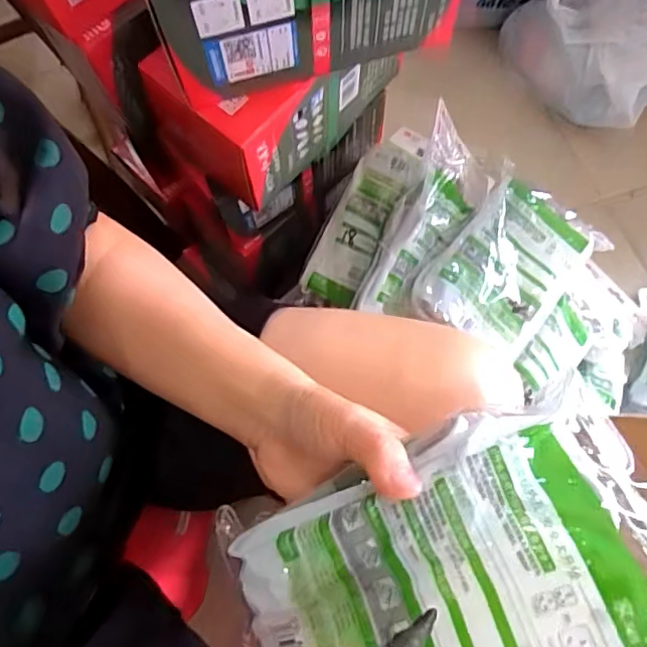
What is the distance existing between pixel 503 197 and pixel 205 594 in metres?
0.628

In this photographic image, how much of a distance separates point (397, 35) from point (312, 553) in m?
0.366

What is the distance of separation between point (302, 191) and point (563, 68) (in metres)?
0.553

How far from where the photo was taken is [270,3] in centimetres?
35.8

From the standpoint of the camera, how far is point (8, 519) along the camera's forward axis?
0.293 metres

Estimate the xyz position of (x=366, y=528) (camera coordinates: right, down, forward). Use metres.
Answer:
(0.021, 0.096, 0.282)

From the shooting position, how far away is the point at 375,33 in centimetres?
41.6

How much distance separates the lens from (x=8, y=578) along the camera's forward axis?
0.303 metres

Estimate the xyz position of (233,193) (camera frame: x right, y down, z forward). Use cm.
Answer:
(-8.6, -12.6, 54.0)

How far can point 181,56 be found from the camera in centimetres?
38.5

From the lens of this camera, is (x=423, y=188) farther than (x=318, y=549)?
Yes

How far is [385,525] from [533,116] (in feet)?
2.807

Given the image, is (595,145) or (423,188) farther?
(595,145)

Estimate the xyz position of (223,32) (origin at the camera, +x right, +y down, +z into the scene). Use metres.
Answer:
(-0.067, -0.197, 0.371)

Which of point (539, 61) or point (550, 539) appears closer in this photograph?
point (550, 539)

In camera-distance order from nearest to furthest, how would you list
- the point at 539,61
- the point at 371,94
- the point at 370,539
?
the point at 370,539, the point at 371,94, the point at 539,61

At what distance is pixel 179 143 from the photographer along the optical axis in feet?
1.745

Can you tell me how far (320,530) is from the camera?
29.2 cm

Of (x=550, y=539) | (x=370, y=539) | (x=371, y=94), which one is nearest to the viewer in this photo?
(x=550, y=539)

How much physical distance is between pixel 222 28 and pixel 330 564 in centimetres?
33.0

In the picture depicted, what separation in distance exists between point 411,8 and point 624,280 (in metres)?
0.626

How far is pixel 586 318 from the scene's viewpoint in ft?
2.191

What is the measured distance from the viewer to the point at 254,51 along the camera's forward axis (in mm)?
396
